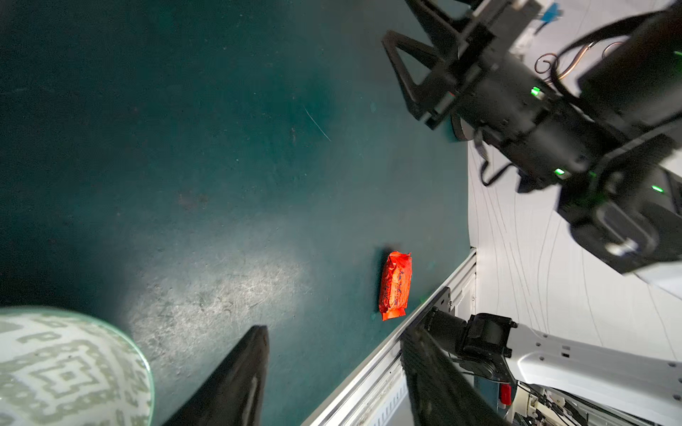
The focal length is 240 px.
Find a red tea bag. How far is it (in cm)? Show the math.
Position in the image: (396, 277)
Edge pixels: (391, 318), (399, 252)
Apparent span = √((399 − 391)² + (318 − 252)²) = 66 px
Actual span ≈ 9.3 cm
Depth = focal length × actual span / apparent span = 240 × 9.3 / 66 = 33.8 cm
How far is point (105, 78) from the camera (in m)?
0.15
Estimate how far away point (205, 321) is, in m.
0.19
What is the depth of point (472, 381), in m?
0.47
